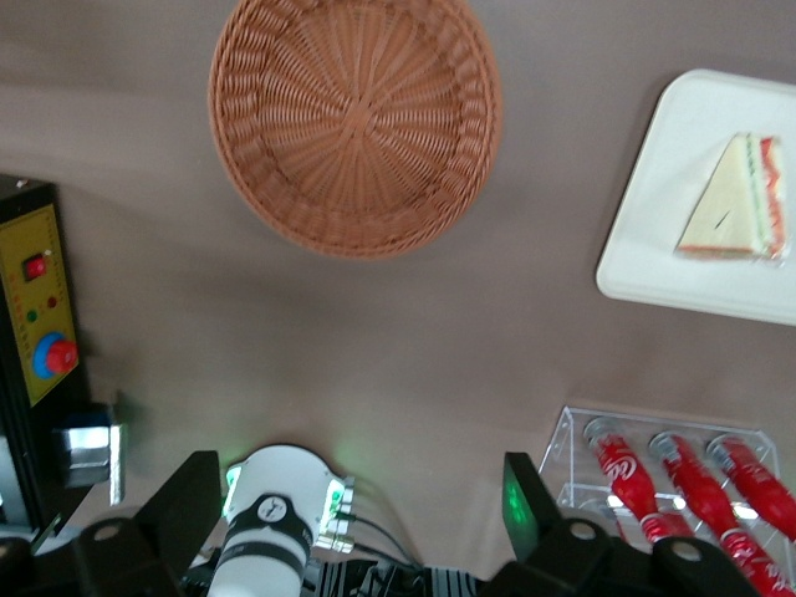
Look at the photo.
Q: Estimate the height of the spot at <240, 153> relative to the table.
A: about 4 cm
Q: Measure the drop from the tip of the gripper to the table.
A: about 45 cm
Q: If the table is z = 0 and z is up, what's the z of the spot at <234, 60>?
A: about 5 cm
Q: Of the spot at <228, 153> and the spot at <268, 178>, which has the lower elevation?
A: the spot at <268, 178>
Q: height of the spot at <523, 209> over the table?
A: about 0 cm
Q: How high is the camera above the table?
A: about 57 cm
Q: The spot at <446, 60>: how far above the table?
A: about 2 cm
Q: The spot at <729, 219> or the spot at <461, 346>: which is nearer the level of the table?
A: the spot at <461, 346>
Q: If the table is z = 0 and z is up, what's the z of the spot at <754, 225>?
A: about 9 cm
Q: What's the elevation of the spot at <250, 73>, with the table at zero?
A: about 3 cm
